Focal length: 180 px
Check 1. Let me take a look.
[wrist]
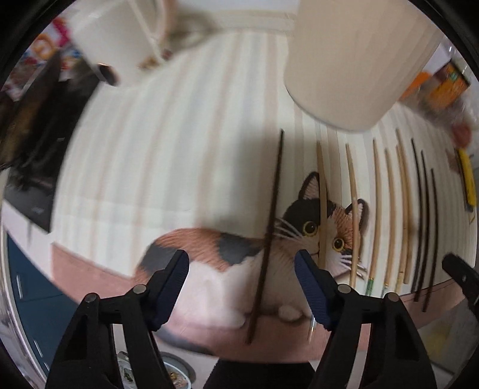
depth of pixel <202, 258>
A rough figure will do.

6 inches or so.

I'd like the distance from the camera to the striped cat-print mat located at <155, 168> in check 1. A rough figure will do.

Looks like 7 inches.

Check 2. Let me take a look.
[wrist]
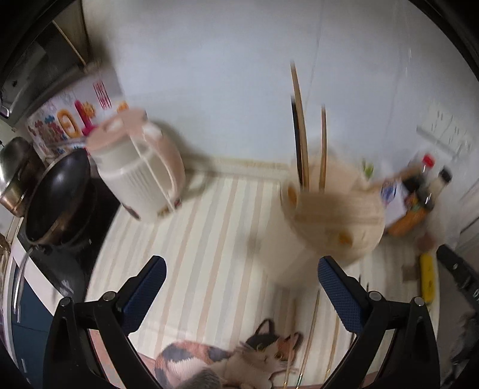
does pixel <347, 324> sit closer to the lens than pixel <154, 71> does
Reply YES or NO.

YES

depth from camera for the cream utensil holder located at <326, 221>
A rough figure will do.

That's 7 inches.

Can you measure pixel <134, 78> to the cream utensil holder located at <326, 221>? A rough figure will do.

approx 17 inches

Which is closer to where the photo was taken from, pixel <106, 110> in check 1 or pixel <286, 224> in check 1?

Pixel <286, 224> in check 1 is in front.

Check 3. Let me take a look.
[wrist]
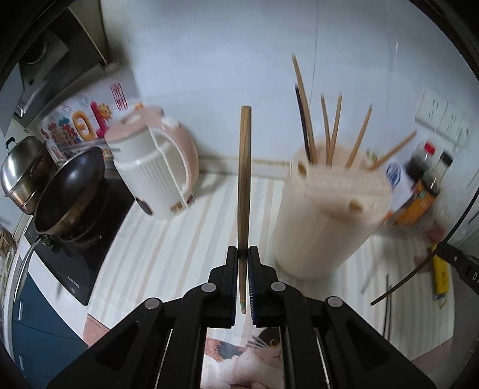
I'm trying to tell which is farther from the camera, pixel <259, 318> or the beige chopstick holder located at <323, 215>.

That's the beige chopstick holder located at <323, 215>.

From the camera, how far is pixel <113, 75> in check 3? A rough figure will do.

Close to 11 inches.

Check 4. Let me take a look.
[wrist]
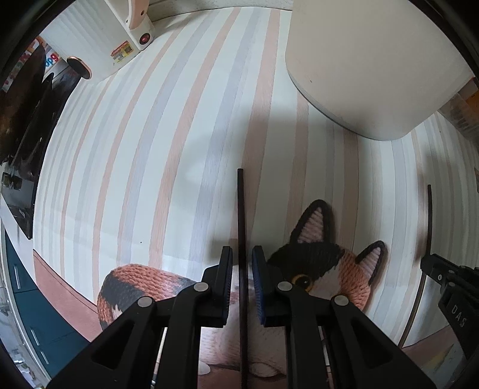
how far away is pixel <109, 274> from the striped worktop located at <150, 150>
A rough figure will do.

Roughly 5 inches.

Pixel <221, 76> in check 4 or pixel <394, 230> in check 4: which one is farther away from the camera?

My answer is pixel <221, 76> in check 4.

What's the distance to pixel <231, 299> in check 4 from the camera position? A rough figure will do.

5 inches.

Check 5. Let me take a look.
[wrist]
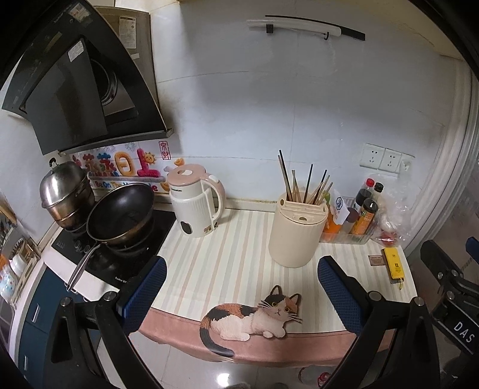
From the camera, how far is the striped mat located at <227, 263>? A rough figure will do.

Depth: 22 inches.

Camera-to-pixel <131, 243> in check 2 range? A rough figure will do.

Pixel <131, 243> in check 2 sits about 14 inches away.

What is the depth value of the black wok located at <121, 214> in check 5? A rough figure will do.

Around 25 inches.

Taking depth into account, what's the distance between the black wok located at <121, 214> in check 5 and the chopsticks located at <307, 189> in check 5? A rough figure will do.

Roughly 28 inches in a straight line.

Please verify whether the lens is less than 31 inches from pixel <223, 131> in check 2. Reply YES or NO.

YES

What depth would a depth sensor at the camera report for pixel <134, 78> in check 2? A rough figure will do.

Maybe 10 inches.

